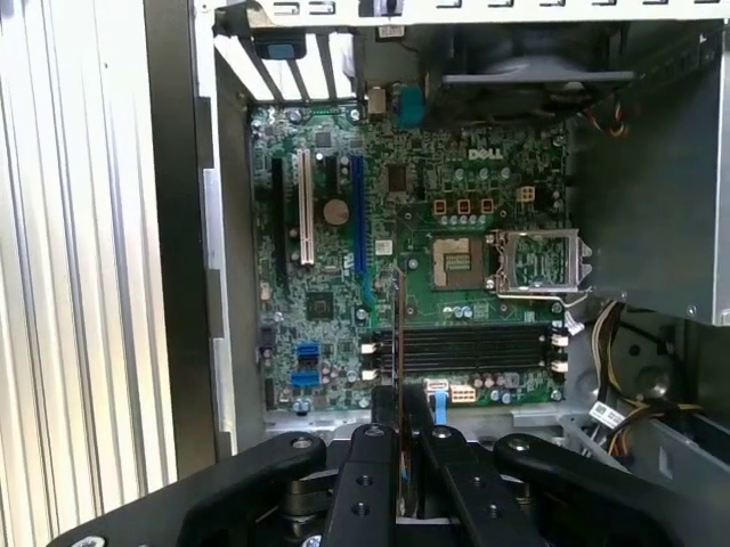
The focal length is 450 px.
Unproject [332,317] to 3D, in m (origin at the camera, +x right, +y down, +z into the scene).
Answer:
(-0.027, 0.031, 0.360)

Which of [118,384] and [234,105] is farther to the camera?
[118,384]

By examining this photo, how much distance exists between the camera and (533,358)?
14.19 inches

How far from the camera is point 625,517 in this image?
3.23 inches

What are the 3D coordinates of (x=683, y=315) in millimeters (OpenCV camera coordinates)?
(170, 19, 239)

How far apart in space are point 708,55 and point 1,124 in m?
0.476

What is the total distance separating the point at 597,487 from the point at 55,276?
0.414m

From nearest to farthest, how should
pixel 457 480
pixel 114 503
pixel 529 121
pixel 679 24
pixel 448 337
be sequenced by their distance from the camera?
pixel 457 480, pixel 679 24, pixel 529 121, pixel 448 337, pixel 114 503

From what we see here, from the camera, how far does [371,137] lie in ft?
1.144

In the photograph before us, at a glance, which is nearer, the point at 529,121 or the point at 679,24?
the point at 679,24

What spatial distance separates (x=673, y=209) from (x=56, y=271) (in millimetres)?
442

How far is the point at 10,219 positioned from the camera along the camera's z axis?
0.363 m

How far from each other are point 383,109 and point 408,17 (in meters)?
0.133

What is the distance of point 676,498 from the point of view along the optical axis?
8.3cm

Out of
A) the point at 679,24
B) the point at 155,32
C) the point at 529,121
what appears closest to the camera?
the point at 155,32

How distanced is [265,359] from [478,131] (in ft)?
0.806

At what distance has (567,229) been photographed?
0.333 meters

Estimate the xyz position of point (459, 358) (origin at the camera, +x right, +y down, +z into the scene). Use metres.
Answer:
(0.074, 0.063, 0.359)

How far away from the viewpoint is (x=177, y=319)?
0.201m

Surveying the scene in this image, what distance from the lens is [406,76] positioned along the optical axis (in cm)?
29.9

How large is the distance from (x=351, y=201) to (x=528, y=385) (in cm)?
20.7

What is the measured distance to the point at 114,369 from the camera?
1.230ft

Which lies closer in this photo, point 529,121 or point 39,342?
point 529,121
